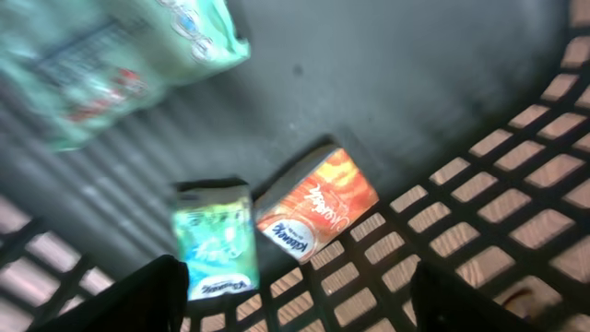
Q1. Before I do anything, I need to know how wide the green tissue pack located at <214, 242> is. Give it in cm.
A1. 4.9 cm.

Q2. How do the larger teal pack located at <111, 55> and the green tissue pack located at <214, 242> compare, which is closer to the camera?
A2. The larger teal pack.

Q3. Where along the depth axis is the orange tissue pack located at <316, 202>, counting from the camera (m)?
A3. 0.200 m.

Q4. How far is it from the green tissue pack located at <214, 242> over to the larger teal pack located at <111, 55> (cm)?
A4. 11.9 cm.

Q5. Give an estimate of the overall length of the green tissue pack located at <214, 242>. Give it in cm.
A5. 7.5 cm.

